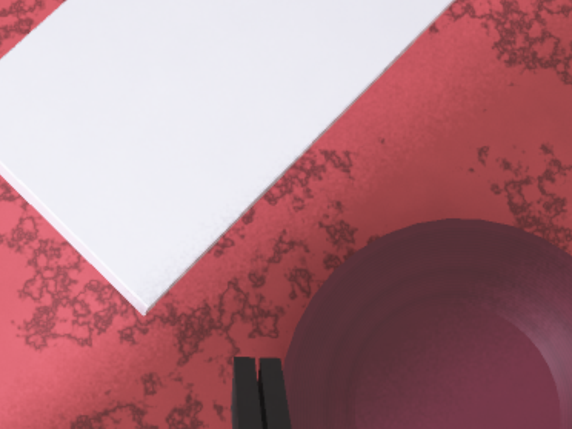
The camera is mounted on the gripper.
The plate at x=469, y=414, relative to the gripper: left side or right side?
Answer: From what I can see, right.
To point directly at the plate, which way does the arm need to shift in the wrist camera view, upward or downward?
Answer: I'd say down.
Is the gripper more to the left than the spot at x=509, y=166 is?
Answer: Yes
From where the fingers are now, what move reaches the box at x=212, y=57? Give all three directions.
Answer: That's 0.4 cm left, 0.4 cm up and 23.6 cm forward.
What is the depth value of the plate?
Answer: Depth: 39.7 cm.
